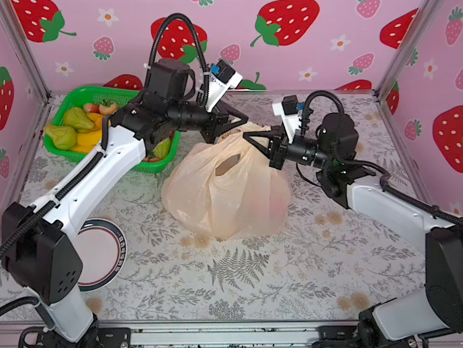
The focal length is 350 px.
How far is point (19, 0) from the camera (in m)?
1.006
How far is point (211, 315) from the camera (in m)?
0.796
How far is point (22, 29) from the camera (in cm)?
106.9
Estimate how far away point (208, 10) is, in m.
1.030
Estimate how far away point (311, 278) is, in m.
0.847
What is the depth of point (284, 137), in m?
0.731
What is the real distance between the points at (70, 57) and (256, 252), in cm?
82.2
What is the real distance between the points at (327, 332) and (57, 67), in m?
1.073
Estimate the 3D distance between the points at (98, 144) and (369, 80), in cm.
106.2
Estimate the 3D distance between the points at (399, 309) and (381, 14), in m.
0.809
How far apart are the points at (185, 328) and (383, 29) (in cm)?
100.4
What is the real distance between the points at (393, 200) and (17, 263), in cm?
56.2
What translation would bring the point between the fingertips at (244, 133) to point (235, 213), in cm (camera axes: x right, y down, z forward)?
-1.8, 18.3, 2.1
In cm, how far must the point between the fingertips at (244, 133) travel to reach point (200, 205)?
19.5
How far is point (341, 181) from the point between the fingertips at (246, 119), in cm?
21.6
